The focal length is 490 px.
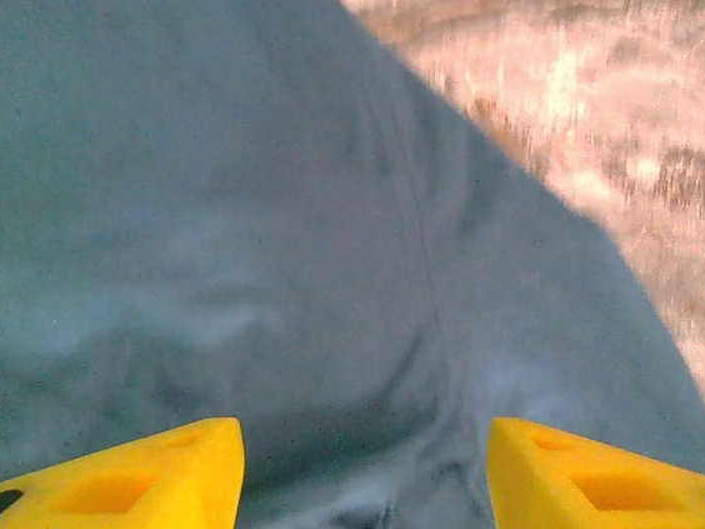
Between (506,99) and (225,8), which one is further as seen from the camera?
(506,99)

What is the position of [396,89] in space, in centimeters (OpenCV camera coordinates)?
(1.6, -6.3, 17.6)

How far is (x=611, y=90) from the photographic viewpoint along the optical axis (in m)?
0.196

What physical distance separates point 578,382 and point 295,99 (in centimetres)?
15.4

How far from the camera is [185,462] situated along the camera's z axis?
73mm

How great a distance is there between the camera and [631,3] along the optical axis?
0.196 m

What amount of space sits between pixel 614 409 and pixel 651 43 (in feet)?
0.499

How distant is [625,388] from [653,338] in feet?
0.079

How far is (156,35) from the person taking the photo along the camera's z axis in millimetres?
157

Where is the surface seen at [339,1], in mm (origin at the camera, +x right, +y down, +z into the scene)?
(-5, -92, 169)

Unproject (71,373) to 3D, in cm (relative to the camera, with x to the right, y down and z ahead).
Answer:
(-9.0, 3.5, 15.6)

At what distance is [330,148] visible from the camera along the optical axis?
6.75 inches

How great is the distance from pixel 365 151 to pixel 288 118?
0.029 m

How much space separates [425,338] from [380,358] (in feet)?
0.061

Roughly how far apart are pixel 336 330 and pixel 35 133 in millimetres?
115

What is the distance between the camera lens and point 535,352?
193 mm

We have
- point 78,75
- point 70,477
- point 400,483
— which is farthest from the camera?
point 400,483

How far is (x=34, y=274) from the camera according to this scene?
0.152m

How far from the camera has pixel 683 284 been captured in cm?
20.9

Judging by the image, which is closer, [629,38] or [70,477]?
[70,477]

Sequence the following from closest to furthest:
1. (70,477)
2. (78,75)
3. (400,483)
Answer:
(70,477) < (78,75) < (400,483)

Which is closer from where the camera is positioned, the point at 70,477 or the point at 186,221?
the point at 70,477

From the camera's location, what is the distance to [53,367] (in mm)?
155
